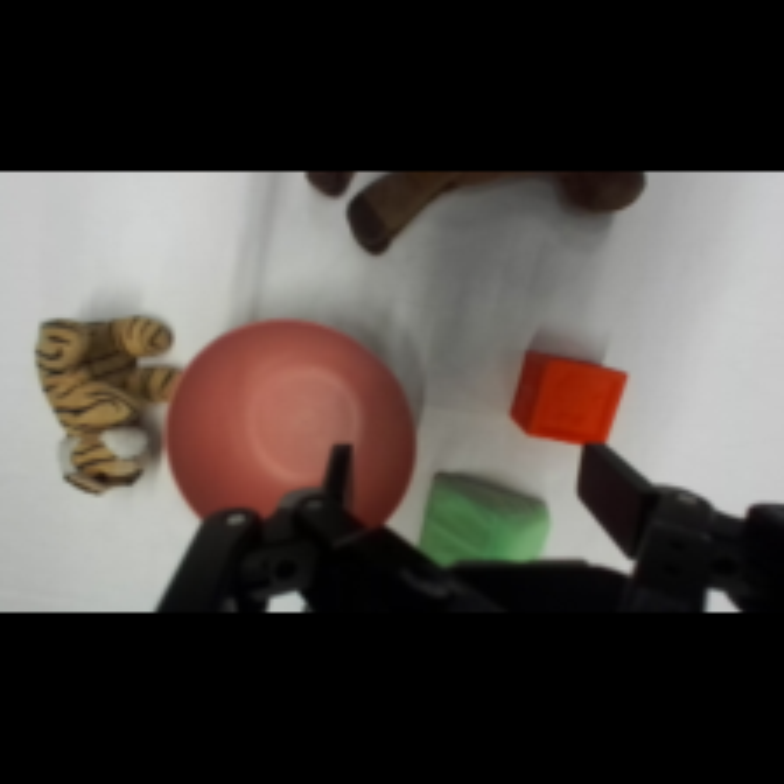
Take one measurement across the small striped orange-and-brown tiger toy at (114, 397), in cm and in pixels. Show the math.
Real size ≈ 12.2 cm
Endpoints: (96, 322), (135, 478)
Size in the image = √((135 − 96)² + (478 − 322)²) = 161 px
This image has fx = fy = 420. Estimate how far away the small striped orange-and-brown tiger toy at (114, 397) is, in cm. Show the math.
Depth = focal length × real size / size in the image = 420 × 12.2 / 161 = 31.8 cm
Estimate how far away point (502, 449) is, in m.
0.36
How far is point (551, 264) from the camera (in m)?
0.33
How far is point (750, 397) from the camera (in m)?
0.34
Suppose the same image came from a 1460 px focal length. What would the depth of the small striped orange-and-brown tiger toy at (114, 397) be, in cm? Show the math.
Depth = focal length × real size / size in the image = 1460 × 12.2 / 161 = 110.6 cm
